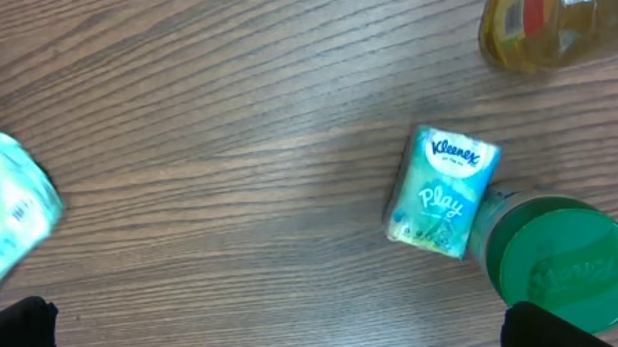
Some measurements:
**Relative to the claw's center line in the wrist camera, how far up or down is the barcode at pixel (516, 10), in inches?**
1.8 inches up

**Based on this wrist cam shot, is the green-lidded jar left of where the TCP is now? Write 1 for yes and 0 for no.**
0

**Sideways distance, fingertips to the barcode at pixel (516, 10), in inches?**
4.4 inches right

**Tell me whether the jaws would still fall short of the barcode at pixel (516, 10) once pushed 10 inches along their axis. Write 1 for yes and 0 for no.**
0

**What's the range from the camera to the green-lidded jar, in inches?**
8.4 inches

